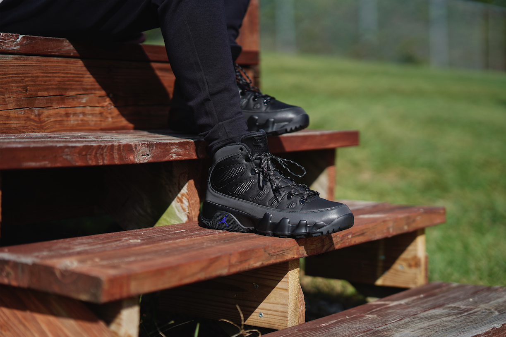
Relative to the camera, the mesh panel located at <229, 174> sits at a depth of 1.4 m.
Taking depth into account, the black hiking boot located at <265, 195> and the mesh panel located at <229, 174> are 0.1 m apart.
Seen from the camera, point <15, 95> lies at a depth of 1.6 m.
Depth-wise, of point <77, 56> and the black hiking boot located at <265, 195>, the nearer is the black hiking boot located at <265, 195>.
